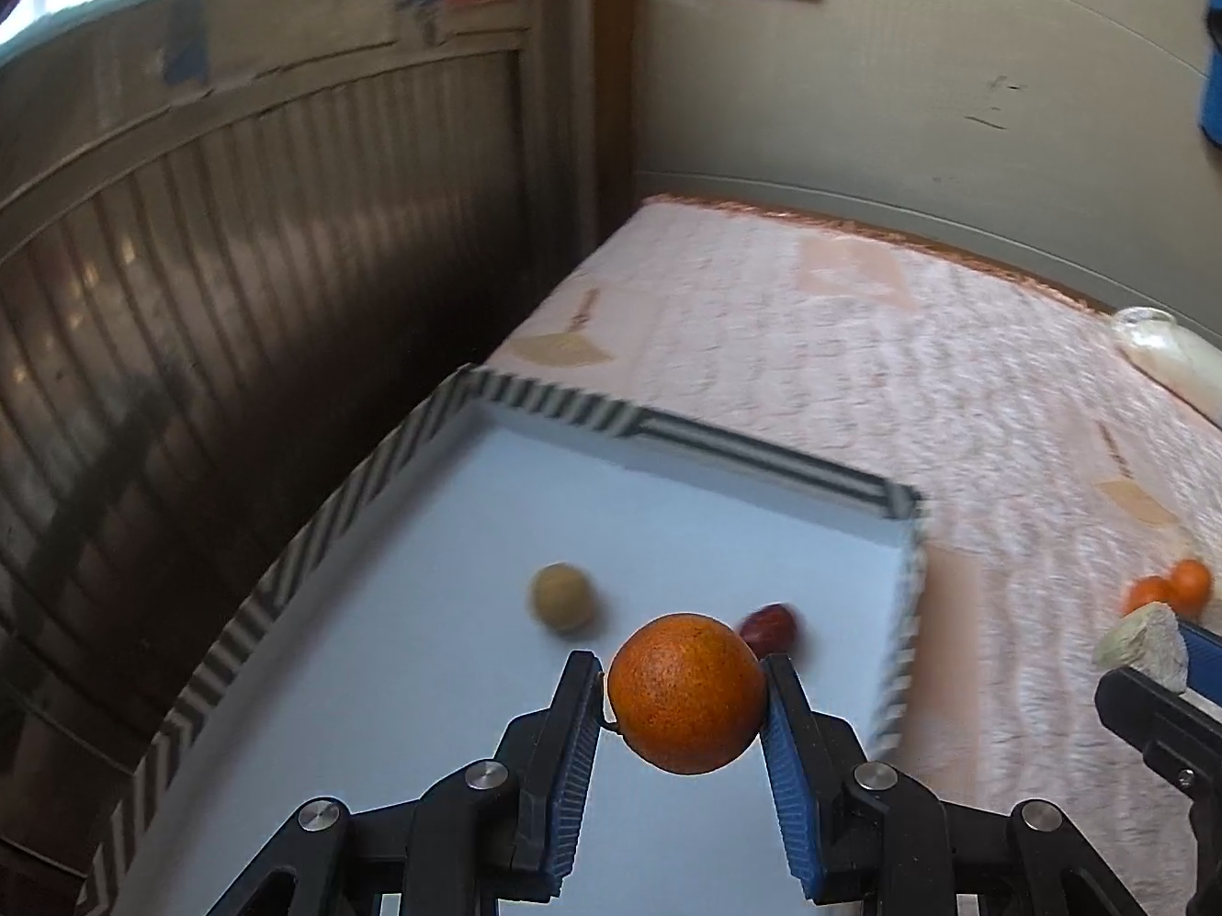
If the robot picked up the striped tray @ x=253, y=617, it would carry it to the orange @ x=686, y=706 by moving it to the right in the frame.
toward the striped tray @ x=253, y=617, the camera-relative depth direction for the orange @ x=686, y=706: farther
